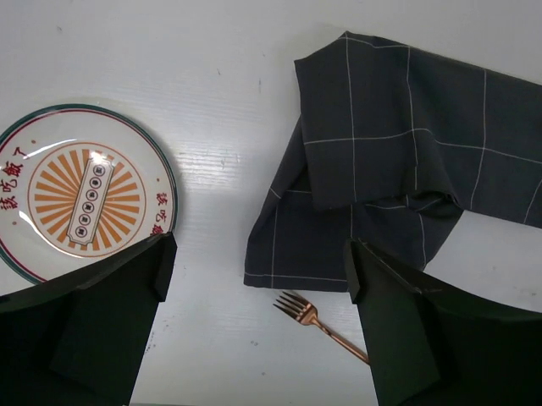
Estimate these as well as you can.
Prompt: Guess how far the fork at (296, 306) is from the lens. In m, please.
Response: I'd estimate 0.388 metres.

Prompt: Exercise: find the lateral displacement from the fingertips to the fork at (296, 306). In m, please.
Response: Probably 0.036 metres to the right.

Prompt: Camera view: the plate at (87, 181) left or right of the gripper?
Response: Going by the photo, left.

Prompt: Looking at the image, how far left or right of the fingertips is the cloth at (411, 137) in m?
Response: It's 0.154 metres to the right.

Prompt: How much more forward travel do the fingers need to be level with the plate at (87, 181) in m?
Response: Estimated 0.162 metres.

